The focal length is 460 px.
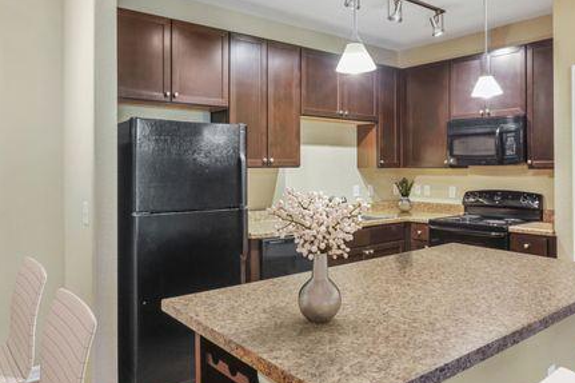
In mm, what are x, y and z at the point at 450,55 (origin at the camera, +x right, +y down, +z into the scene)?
(1621, -1354, 4371)

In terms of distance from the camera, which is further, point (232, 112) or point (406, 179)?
point (406, 179)

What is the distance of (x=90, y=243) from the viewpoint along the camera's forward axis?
101 inches

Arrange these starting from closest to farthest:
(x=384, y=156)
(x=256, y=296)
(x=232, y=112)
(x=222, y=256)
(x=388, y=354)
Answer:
1. (x=388, y=354)
2. (x=256, y=296)
3. (x=222, y=256)
4. (x=232, y=112)
5. (x=384, y=156)

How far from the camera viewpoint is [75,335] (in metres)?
1.44

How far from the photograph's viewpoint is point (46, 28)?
3.10 m

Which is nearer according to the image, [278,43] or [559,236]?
[559,236]

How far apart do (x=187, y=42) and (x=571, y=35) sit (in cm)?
268

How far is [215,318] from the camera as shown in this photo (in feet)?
4.61

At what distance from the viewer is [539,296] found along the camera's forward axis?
1.51 meters

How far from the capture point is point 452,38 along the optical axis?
4.31 m

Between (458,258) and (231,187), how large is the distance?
4.80 ft

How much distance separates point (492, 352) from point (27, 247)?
9.61ft

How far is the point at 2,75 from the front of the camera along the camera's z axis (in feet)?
9.83

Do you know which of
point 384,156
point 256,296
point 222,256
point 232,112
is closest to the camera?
point 256,296

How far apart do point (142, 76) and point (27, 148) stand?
2.77 ft

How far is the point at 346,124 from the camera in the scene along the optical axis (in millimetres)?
4580

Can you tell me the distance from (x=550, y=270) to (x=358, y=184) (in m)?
2.85

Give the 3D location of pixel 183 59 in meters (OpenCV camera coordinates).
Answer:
(-0.72, -0.93, 3.26)

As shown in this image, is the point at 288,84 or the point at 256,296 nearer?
the point at 256,296

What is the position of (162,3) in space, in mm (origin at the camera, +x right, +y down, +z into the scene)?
(-897, -1362, 3361)

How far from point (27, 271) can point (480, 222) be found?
3.12 metres

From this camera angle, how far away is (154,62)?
10.4 ft
